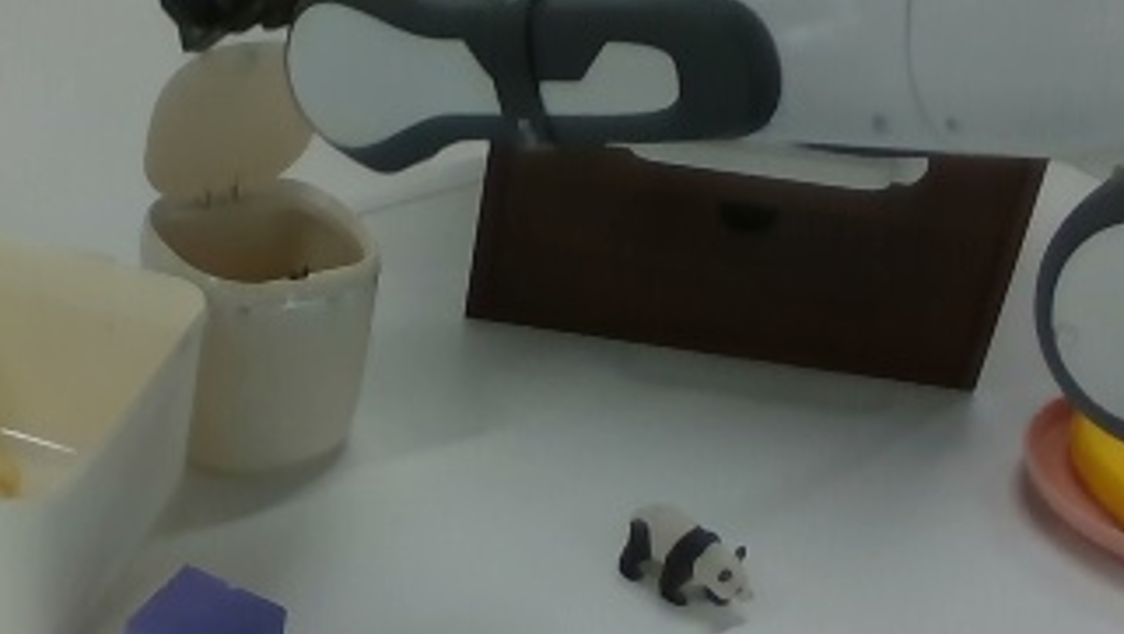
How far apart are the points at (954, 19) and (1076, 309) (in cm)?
12.9
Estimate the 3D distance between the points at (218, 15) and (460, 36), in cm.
32.6
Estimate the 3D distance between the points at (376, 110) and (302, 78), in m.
0.042
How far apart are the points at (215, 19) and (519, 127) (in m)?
0.351
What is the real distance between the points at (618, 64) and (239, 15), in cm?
38.3
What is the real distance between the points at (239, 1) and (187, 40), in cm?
8.7
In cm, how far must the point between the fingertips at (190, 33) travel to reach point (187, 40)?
1.1
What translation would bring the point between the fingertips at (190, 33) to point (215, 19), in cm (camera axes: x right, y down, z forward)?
1.7, 0.2, -5.7
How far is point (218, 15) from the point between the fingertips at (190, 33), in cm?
6.6
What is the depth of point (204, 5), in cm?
118.9
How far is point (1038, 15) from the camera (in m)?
0.732
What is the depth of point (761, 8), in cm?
79.9
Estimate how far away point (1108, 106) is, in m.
0.731
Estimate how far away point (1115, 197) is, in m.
0.679
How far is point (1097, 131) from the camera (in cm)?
74.4
